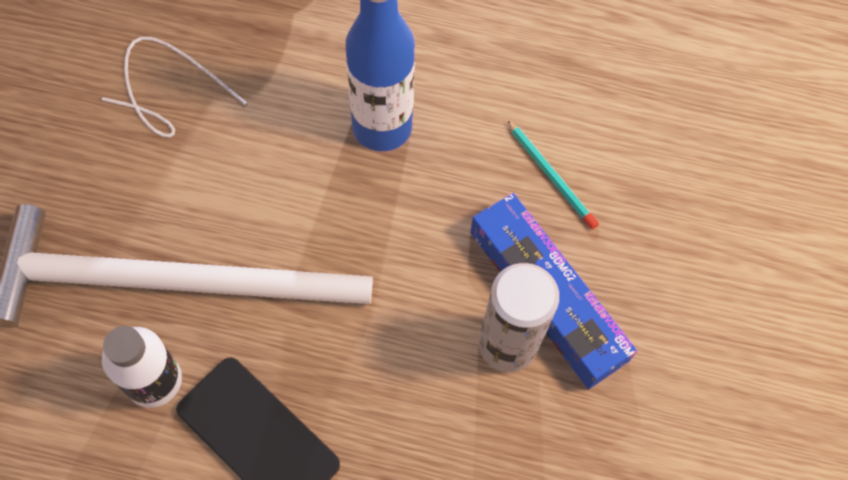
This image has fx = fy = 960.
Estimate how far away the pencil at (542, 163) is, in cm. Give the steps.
Real span ≈ 13.8 cm
Edge pixels: (508, 121), (595, 227)
Span in pixels = sqrt((595 - 508)^2 + (227 - 121)^2) = 137 px
Distance from the camera = focal length * real span / span in pixels = 960 * 13.8 / 137 = 96.7 cm
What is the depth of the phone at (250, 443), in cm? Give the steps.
Real span ≈ 6.8 cm
Edge pixels: (229, 466), (286, 407)
Span in pixels = sqrt((286 - 229)^2 + (466 - 407)^2) = 82 px
Distance from the camera = focal length * real span / span in pixels = 960 * 6.8 / 82 = 79.6 cm
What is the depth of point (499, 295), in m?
0.744
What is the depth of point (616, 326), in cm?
83.9
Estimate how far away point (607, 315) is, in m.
0.843
